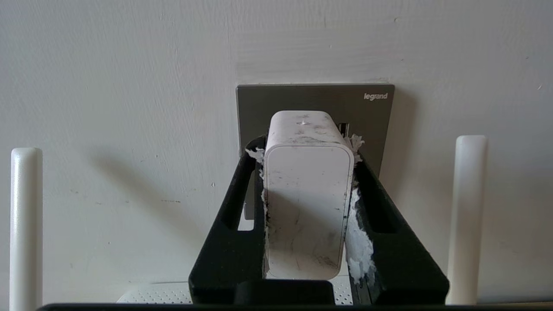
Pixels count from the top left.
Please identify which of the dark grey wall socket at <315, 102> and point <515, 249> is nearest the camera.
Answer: The dark grey wall socket at <315, 102>
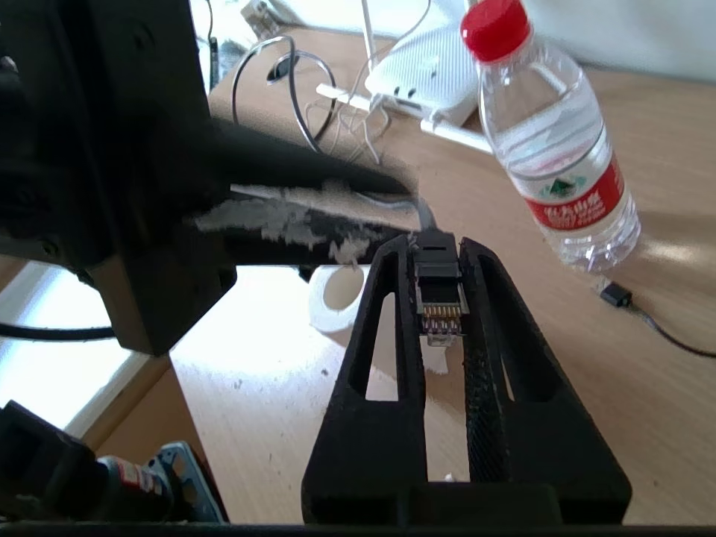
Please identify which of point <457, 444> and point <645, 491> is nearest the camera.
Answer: Point <645, 491>
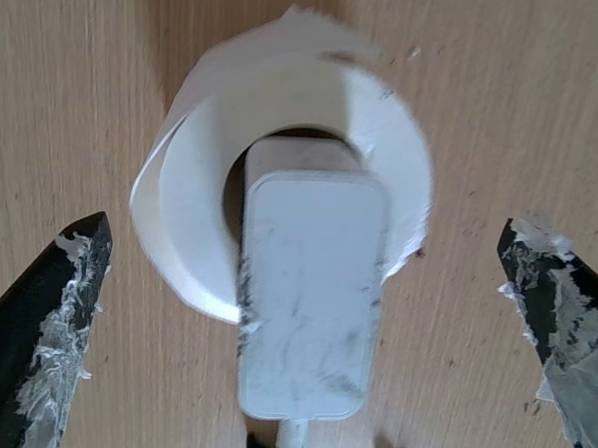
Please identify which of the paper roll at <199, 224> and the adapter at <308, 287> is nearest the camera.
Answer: The adapter
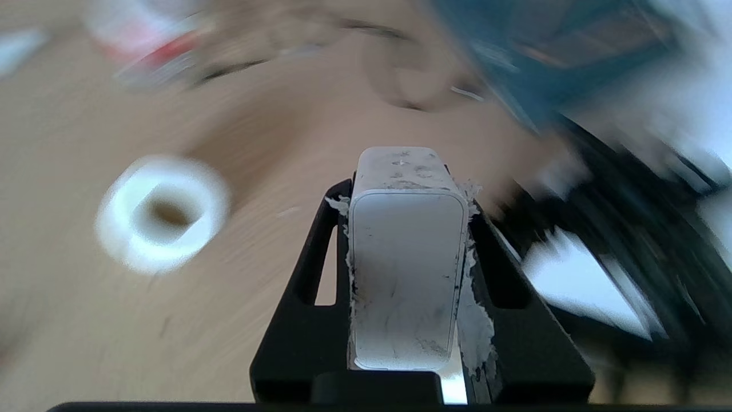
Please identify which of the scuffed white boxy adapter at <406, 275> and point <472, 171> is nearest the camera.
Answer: The scuffed white boxy adapter at <406, 275>
